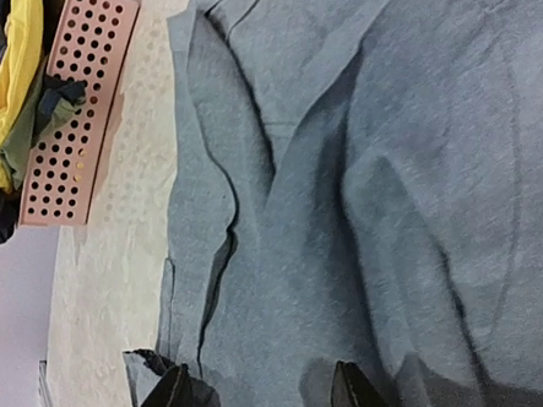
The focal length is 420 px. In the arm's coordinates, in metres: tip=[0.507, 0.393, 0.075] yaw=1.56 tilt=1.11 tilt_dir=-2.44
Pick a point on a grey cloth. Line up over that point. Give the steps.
Grey cloth: at (473, 298)
Going straight down, the gripper lands at: (377, 360)
Offset right in the image ≈ 0.035 m
Offset up in the image ≈ 0.017 m
Image right, in the arm's axes = (cos(yaw), sin(yaw)) = (cos(1.56), sin(1.56)) = (0.011, 1.000)
Image up, in the arm's axes = (-sin(yaw), cos(yaw)) = (-1.000, 0.011)
Move = offset right × image right + offset up × image up = 0.035 × (0.011, 1.000) + 0.017 × (-1.000, 0.011) = (-0.017, 0.035) m
Target = tip + move = (0.507, 0.393) + (-0.017, 0.035) = (0.490, 0.428) m
Distance to move = √((-0.017)² + 0.035²) = 0.039 m
Already lined up (within 0.02 m)? 0.039 ≥ 0.02, so no
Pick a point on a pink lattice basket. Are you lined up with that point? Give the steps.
Pink lattice basket: at (98, 17)
Going straight down, the gripper lands at: (377, 360)
Offset right in the image ≈ -0.288 m
Offset up in the image ≈ 0.310 m
Image right, in the arm's axes = (cos(yaw), sin(yaw)) = (cos(1.56), sin(1.56)) = (0.011, 1.000)
Image up, in the arm's axes = (-sin(yaw), cos(yaw)) = (-1.000, 0.011)
Move = offset right × image right + offset up × image up = -0.288 × (0.011, 1.000) + 0.310 × (-1.000, 0.011) = (-0.313, -0.285) m
Target = tip + move = (0.507, 0.393) + (-0.313, -0.285) = (0.194, 0.108) m
Distance to move = √((-0.313)² + (-0.285)²) = 0.423 m
Lined up (within 0.02 m)? 0.423 ≥ 0.02, so no
